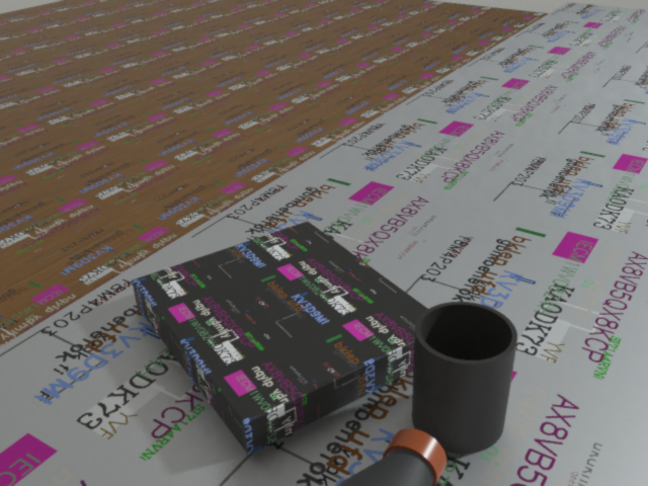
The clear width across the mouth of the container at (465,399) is 5.0 cm.
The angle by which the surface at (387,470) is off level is 23 deg.
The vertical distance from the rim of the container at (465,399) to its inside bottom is 6.3 cm.
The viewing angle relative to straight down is 59 deg.
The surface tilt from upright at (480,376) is 0 deg.
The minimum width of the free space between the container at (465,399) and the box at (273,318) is 2.0 cm.
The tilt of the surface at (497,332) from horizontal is 90 deg.
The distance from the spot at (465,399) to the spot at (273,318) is 14.7 cm.
